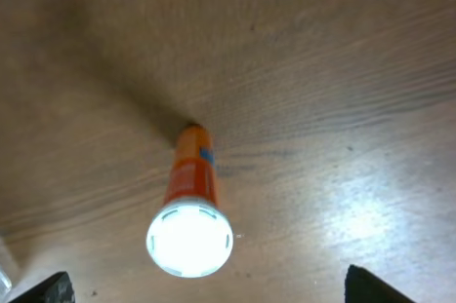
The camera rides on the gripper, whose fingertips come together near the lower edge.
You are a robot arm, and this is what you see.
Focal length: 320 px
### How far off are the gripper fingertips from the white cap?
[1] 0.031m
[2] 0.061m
1

